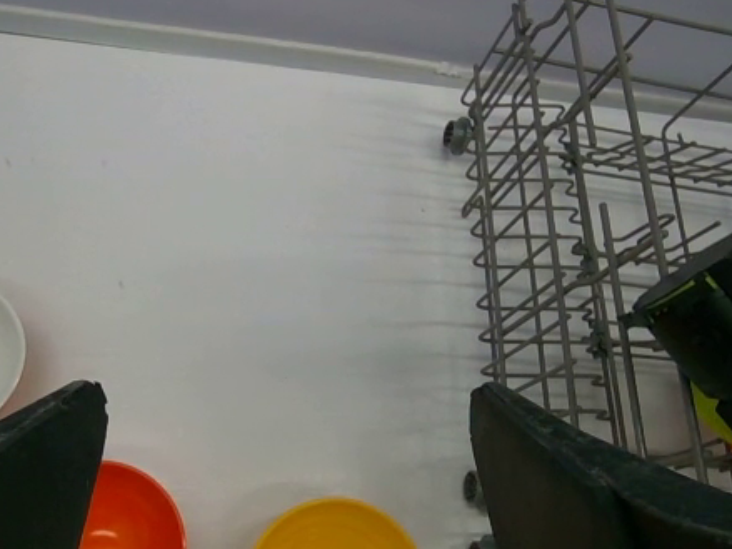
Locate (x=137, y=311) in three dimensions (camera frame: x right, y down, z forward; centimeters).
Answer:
(-17.8, 2.8, 49.7)

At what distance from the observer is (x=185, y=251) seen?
0.53 m

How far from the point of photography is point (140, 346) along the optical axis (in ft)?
1.59

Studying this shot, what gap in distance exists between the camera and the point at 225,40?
633 mm

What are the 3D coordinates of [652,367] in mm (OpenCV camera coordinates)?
(255, 84, 597)

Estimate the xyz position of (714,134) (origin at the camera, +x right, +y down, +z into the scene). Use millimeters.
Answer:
(369, -148, 732)

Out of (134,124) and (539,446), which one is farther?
(134,124)

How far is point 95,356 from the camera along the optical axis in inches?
18.61

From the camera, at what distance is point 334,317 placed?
1.774 feet

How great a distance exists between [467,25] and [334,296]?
30.7 cm

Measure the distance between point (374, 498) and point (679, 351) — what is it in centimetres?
26.5

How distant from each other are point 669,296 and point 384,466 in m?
0.27

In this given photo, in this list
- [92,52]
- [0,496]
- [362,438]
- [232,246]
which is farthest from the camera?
[92,52]

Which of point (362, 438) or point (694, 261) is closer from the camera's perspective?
point (694, 261)

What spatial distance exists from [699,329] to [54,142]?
0.50 m

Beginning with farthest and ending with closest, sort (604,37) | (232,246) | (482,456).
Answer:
(604,37), (232,246), (482,456)

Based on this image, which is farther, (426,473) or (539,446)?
(426,473)

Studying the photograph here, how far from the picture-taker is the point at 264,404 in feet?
1.62

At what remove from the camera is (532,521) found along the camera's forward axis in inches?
4.32

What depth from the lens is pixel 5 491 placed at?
0.10m

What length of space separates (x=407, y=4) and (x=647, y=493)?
2.012 feet

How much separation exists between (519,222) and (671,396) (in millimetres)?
203

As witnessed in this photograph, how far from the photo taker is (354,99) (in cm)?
64.8
